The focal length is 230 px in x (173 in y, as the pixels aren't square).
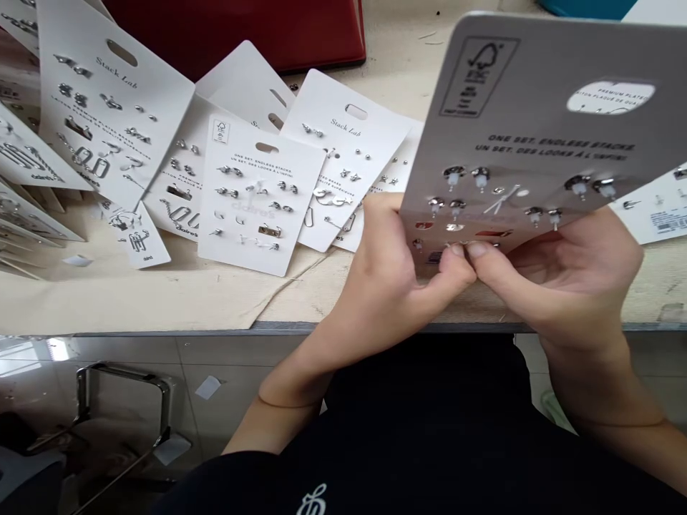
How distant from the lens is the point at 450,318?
18.3 cm

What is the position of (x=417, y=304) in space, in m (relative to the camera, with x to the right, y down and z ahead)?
(0.039, 0.033, 0.114)

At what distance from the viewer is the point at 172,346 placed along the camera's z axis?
1.304 meters

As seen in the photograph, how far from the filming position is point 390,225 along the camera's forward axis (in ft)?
0.314

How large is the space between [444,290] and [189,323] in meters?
0.246

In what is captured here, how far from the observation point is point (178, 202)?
7.46 inches

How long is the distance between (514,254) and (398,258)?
9.2cm

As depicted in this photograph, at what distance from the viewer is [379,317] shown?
4.49 inches

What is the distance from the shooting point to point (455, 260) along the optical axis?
113 millimetres

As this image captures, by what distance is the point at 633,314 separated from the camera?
14.9 cm

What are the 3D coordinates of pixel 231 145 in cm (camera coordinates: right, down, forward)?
(-6.9, -9.4, 15.3)

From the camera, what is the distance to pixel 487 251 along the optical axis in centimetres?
11.0

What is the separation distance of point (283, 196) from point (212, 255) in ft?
0.300

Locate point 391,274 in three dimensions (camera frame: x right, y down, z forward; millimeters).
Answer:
(23, 10, 102)

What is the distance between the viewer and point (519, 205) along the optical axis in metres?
0.078
